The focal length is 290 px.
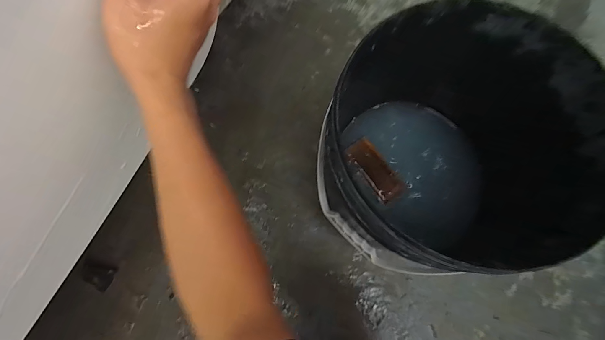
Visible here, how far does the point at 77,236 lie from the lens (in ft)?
1.02

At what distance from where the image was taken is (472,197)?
0.46 meters

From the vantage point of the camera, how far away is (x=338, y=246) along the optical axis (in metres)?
0.62

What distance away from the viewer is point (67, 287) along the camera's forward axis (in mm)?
605

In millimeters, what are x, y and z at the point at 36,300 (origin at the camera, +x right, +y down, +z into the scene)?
(-271, 133, 301)

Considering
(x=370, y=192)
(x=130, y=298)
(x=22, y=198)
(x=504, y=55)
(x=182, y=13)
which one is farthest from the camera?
(x=130, y=298)

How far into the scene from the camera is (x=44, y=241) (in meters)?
0.28

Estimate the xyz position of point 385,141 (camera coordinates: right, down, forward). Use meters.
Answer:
(0.146, -0.050, 0.511)

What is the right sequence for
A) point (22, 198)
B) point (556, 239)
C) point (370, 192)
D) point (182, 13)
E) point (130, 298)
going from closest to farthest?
point (182, 13) → point (22, 198) → point (556, 239) → point (370, 192) → point (130, 298)

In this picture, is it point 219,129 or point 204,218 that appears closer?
point 204,218

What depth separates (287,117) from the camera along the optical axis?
694 mm

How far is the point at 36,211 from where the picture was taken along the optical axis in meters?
0.25

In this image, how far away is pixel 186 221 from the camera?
0.27 m

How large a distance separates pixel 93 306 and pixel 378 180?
2.051 feet

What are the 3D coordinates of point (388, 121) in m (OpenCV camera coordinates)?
(0.153, -0.086, 0.517)

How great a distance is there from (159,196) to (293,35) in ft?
2.02

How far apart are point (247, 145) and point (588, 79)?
0.57 meters

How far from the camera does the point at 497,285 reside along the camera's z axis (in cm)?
61.4

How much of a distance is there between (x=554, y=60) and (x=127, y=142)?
1.629ft

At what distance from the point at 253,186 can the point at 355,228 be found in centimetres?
26.6

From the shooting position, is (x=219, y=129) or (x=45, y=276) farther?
(x=219, y=129)

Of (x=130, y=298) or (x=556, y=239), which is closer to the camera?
(x=556, y=239)
